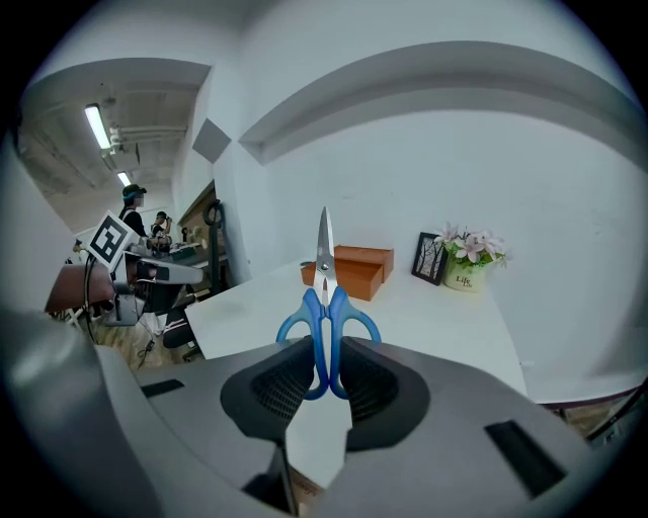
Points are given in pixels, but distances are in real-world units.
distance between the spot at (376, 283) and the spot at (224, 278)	1.073 m
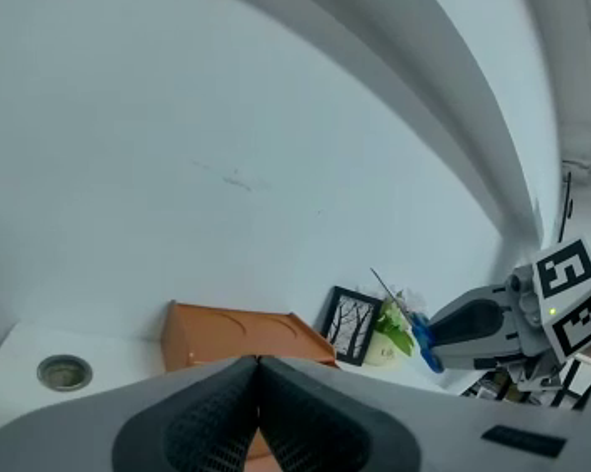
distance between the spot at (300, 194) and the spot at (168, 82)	0.292 m
